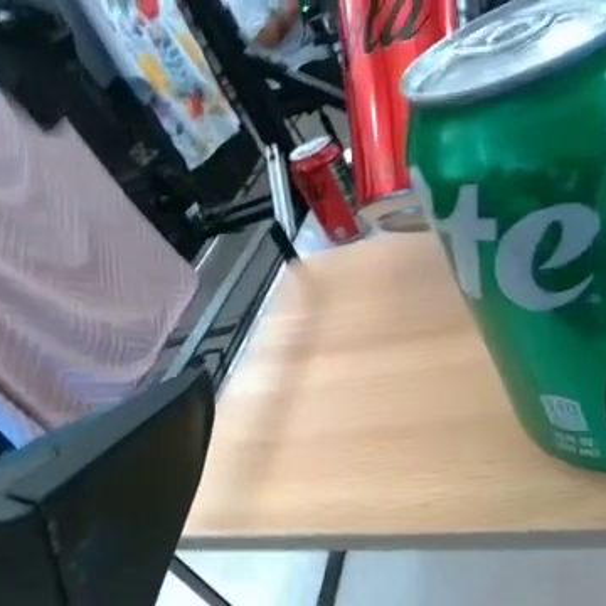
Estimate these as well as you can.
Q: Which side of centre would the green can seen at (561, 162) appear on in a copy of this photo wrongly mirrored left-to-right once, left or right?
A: left
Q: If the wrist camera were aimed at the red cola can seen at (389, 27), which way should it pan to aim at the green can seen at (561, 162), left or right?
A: right
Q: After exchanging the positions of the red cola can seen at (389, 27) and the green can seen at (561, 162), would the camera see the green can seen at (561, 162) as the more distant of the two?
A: yes
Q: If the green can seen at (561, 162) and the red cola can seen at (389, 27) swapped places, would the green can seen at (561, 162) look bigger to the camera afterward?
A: no
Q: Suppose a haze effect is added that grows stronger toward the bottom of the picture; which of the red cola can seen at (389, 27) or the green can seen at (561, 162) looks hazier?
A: the green can
